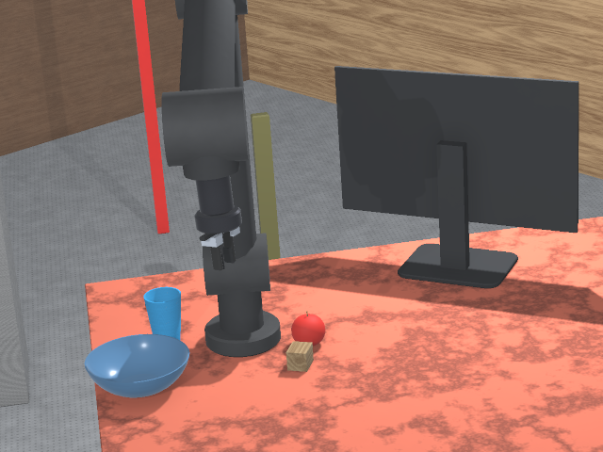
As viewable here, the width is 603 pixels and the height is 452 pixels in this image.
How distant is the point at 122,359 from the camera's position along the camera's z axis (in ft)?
9.099

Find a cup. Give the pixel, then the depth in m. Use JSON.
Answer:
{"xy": [164, 311], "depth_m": 2.819}

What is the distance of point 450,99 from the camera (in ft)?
9.754

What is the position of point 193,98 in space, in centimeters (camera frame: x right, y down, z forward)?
(-15.7, -18.6, 218.2)

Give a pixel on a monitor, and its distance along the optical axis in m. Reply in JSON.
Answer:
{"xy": [459, 160], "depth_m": 2.987}

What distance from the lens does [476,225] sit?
5440 mm

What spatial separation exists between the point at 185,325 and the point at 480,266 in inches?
24.63

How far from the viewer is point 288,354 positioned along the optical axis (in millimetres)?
2728

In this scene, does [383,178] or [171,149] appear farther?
[383,178]

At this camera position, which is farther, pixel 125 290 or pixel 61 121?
pixel 61 121

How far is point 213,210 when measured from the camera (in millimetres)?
2234

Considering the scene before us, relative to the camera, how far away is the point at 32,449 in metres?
4.163

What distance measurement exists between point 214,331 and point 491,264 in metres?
0.629

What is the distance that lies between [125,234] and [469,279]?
274.0 centimetres

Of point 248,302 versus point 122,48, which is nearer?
point 248,302

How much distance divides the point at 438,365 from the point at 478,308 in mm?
248

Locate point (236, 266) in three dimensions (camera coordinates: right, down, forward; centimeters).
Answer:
(-12.0, 7.4, 275.0)

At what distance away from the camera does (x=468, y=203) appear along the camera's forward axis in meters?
3.044

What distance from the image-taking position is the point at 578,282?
3011 millimetres
